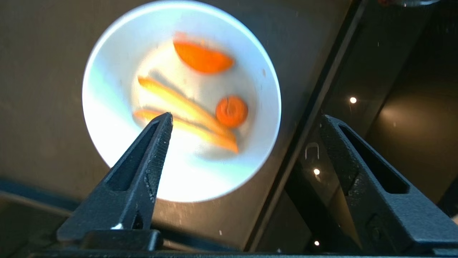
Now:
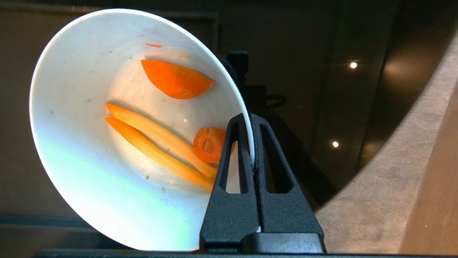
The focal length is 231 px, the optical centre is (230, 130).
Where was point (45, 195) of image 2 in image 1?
[48, 154]
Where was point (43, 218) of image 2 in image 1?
[34, 183]
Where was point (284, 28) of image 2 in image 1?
[439, 23]
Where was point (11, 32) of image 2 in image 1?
out of view
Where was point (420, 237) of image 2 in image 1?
out of view
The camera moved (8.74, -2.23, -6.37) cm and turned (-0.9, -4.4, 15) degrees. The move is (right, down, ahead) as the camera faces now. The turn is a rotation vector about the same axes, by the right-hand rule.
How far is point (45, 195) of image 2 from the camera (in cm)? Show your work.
Same point in image 1: (48, 154)
Lens distortion: small
With the camera's turn undone = (48, 154) rotated by (0.9, 4.4, -15) degrees = (86, 191)
Parallax in x = 86 - 45 = 41 px
Pixels from centre = 86 - 230 = -144 px
Depth = (focal length * move right - pixels from centre * move ahead) / parallax = (231 * 8.74 - (-144) * (-6.37)) / 41 = (2018.94 - 917.28) / 41 = 1101.66 / 41 = 26.9 cm
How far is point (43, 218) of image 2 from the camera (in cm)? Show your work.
Same point in image 1: (34, 183)
Lens distortion: small
With the camera's turn undone = (34, 183) rotated by (0.9, 4.4, -15) degrees = (82, 220)
Parallax in x = 82 - 43 = 39 px
Pixels from centre = 82 - 230 = -148 px
Depth = (focal length * move right - pixels from centre * move ahead) / parallax = (231 * 8.74 - (-148) * (-6.37)) / 39 = (2018.94 - 942.76) / 39 = 1076.18 / 39 = 27.6 cm
